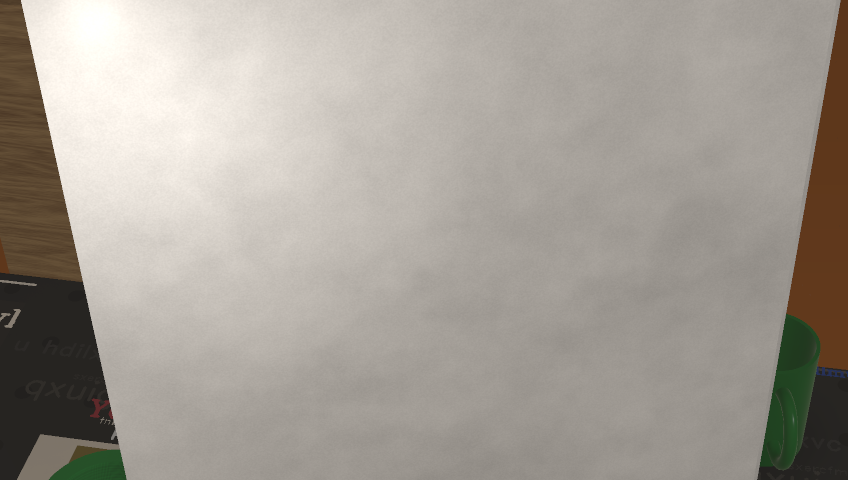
Input: i need the depth for pixel column 825, row 359
Report lengths in mm. Roughly is fine.
Output: 2523 mm.
Input: Please tell me the depth of pixel column 157, row 193 as seen from the camera. Report lengths in mm. Roughly is fine.
Output: 554 mm.
Input: does pixel column 569, row 93 exceed 1300 mm in distance from the camera
Output: Nope.
Input: How far is pixel column 145, row 415 from where the picture was taken in mm? Roughly is fine.
Output: 621 mm.
Input: Which one's further back, pixel column 240, row 107 or pixel column 9, row 35?
Output: Pixel column 9, row 35.
Input: depth from camera for pixel column 83, row 471
Report lengths in mm. Roughly is fine.
Output: 1095 mm.
Input: How far is it from pixel column 145, row 415 over to pixel column 9, row 35 in mm? Roughly is fine.
Output: 1740 mm.
